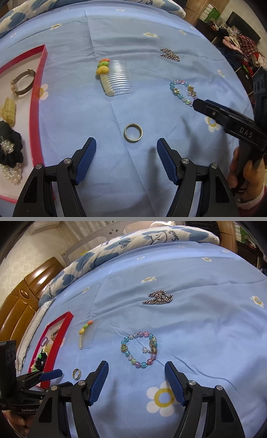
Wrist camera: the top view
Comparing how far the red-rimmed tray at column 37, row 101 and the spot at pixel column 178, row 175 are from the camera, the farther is the red-rimmed tray at column 37, row 101.
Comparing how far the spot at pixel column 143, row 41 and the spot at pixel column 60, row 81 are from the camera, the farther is the spot at pixel column 143, row 41.
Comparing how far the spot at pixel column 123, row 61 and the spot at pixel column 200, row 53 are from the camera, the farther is the spot at pixel column 200, row 53.
